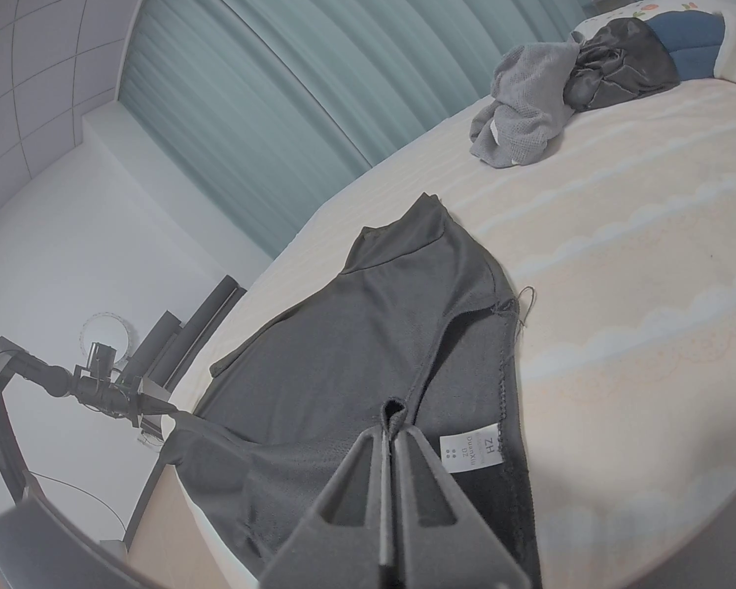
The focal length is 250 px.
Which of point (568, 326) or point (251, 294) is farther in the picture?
point (251, 294)

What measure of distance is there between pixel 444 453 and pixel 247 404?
0.918 feet

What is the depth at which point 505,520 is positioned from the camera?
2.89 inches

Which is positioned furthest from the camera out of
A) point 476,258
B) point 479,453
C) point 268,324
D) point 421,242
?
point 268,324

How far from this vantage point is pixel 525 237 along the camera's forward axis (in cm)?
18.1

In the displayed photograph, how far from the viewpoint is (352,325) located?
261mm

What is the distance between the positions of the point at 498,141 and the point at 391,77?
4.269ft

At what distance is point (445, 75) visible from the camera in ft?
3.382

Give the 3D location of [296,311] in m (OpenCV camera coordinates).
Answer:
(-0.116, 0.028, 0.409)

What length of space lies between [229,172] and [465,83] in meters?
1.985

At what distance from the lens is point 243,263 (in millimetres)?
2428

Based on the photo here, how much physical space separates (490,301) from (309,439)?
0.167 metres

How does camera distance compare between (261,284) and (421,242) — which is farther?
(261,284)

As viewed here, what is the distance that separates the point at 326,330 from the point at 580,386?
24.9cm

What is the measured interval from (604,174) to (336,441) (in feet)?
0.984

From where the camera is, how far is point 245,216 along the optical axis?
237.2 cm

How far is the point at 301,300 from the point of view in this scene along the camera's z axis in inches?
18.05

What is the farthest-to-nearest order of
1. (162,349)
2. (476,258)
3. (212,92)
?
(162,349), (212,92), (476,258)

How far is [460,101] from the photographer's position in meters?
1.107

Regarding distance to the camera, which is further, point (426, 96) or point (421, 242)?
point (426, 96)

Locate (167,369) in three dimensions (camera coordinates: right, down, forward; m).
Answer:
(-1.677, 0.614, 1.770)

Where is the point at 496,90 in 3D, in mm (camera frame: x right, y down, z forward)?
(185, -301, 286)

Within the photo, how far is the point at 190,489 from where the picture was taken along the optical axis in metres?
0.227
